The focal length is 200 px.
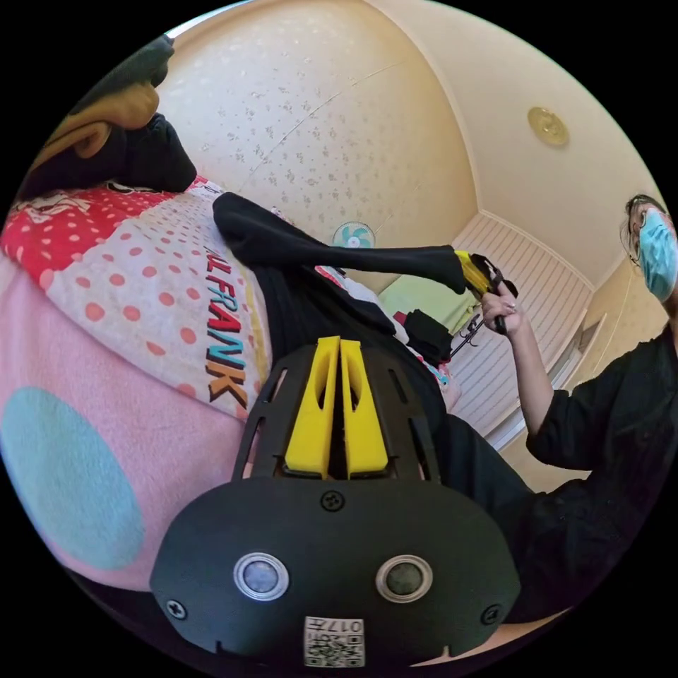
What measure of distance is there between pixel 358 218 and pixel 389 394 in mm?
2119

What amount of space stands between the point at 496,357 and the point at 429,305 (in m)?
1.097

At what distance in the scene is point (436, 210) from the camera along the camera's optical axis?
207.8cm

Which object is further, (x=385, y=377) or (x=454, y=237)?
(x=454, y=237)

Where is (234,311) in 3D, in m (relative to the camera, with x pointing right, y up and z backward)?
(-0.073, 0.023, -0.124)

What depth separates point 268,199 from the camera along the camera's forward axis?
125.4 cm

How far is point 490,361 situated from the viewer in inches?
81.97

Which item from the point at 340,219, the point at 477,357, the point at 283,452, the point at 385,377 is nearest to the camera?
the point at 283,452

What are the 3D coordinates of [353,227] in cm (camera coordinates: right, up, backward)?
(10.8, 105.1, -158.6)

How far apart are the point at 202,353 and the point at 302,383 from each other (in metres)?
0.053

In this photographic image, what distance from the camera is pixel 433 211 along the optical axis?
2070 millimetres

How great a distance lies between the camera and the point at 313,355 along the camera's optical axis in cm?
10.8

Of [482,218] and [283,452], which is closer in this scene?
[283,452]

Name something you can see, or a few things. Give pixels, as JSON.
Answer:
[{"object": "bed", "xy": [105, 395]}, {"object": "black thermal shirt", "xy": [304, 304]}]

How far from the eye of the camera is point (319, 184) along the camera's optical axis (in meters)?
1.347

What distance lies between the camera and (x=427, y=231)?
2285 mm

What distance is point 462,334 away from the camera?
7.520 ft

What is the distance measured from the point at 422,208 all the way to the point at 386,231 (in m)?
0.606
